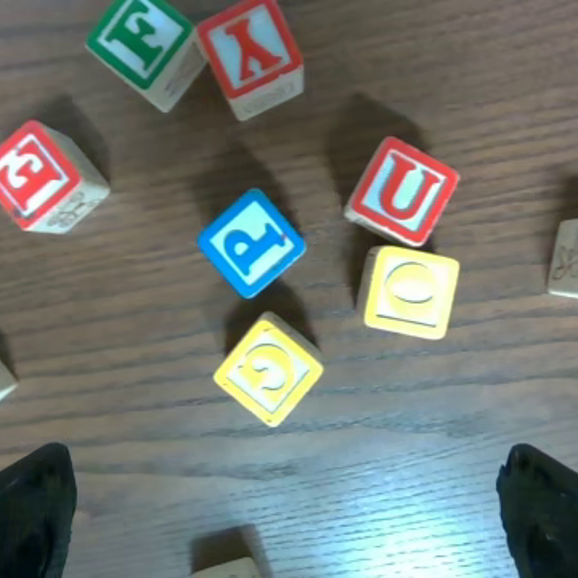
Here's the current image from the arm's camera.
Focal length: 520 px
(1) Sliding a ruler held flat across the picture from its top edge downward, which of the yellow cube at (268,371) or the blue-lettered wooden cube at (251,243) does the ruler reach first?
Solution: the blue-lettered wooden cube
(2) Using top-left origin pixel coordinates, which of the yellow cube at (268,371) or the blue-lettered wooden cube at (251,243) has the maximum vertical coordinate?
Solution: the yellow cube
